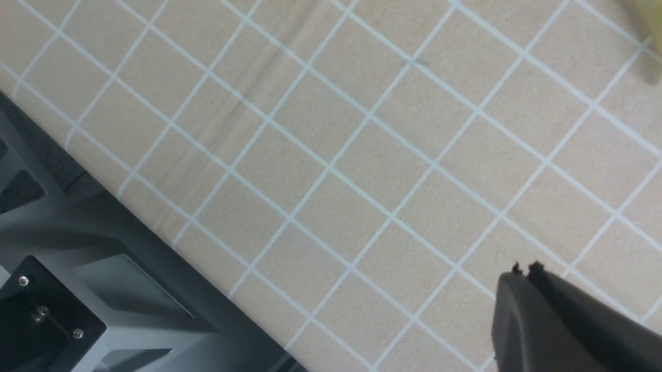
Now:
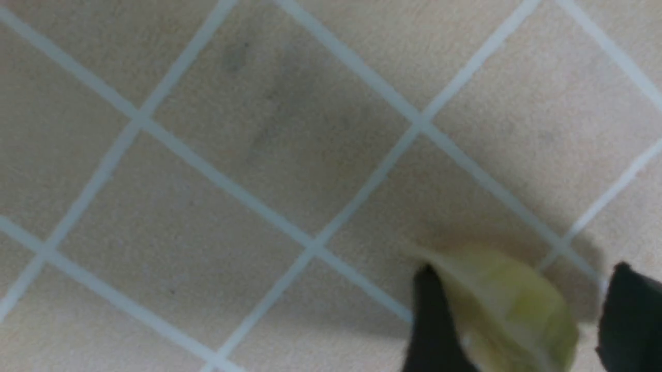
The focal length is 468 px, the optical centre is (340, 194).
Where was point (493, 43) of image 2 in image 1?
out of view
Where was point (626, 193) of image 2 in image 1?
out of view
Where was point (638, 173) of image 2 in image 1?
out of view
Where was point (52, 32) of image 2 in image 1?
out of view
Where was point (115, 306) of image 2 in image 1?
[490, 33]
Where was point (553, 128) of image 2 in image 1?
out of view
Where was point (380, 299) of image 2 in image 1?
[613, 28]
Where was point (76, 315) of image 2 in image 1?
[473, 38]
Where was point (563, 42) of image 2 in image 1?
out of view
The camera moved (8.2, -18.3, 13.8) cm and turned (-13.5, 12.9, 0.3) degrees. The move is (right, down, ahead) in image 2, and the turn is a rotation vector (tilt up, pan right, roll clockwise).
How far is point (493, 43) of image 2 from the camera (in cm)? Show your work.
Same point in image 1: out of view, so can't triangulate
Estimated depth ≈ 10.9 cm
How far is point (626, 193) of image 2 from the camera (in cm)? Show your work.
Same point in image 1: out of view, so can't triangulate
Estimated depth ≈ 12.2 cm
